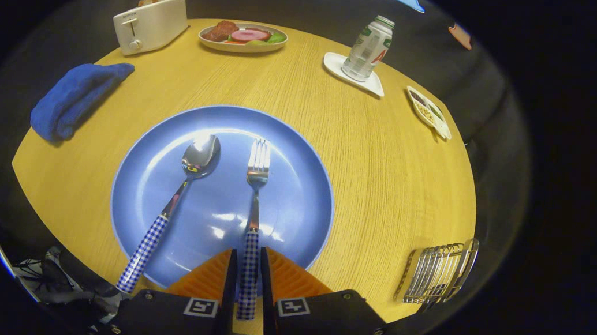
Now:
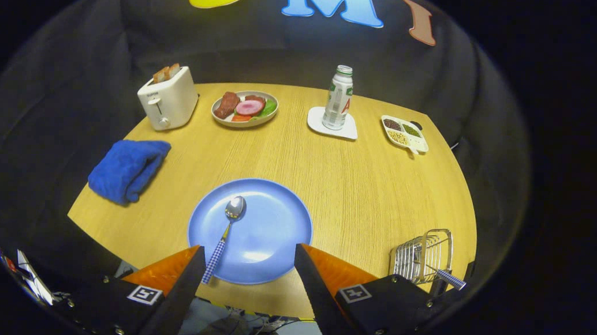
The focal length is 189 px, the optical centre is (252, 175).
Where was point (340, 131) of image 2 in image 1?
[364, 83]
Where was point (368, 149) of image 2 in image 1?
[395, 113]
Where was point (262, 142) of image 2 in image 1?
[260, 70]
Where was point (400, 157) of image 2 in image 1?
[427, 136]
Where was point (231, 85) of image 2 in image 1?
[232, 20]
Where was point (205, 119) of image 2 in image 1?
[188, 44]
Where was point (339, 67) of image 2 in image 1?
[378, 18]
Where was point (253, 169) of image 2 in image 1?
[241, 98]
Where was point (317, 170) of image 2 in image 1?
[336, 120]
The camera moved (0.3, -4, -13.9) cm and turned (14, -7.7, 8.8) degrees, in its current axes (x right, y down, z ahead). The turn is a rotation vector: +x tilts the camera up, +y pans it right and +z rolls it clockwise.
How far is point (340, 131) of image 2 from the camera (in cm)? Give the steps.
Same point in image 1: (364, 83)
Lens distortion: too large to triangulate
Estimated depth ≈ 44.1 cm
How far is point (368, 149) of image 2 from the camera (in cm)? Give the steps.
Same point in image 1: (395, 113)
Lens distortion: too large to triangulate
Estimated depth ≈ 39.8 cm
